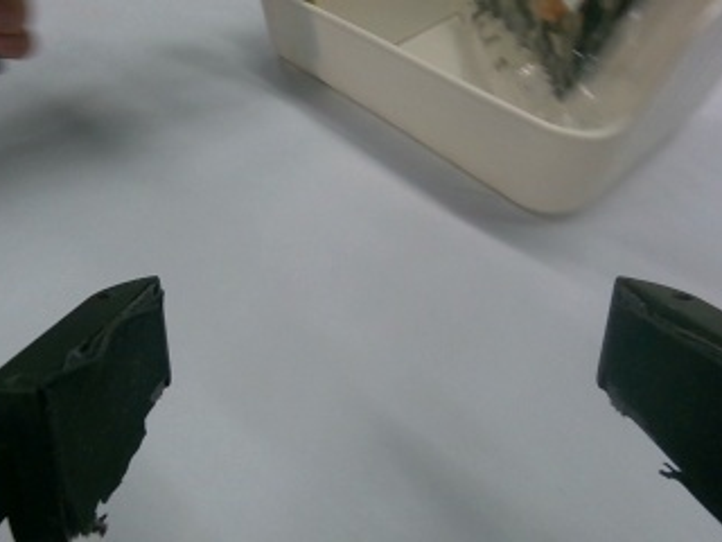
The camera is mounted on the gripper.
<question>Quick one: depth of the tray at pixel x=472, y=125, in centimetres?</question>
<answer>About 20.5 centimetres from the camera.</answer>
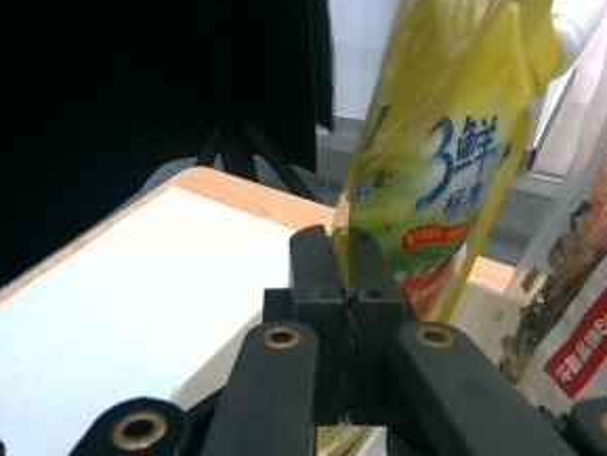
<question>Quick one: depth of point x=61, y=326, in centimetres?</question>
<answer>About 33.3 centimetres from the camera.</answer>
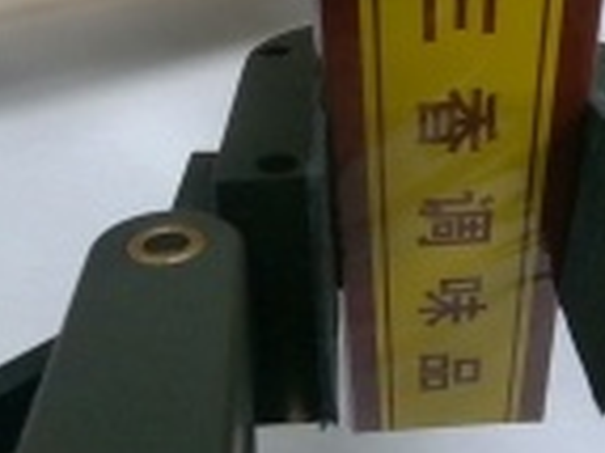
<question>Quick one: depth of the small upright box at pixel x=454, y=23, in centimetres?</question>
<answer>About 8.0 centimetres from the camera.</answer>
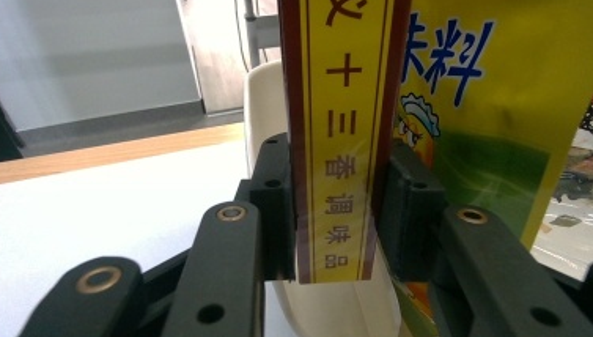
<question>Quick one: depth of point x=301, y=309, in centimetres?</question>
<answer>About 16.7 centimetres from the camera.</answer>
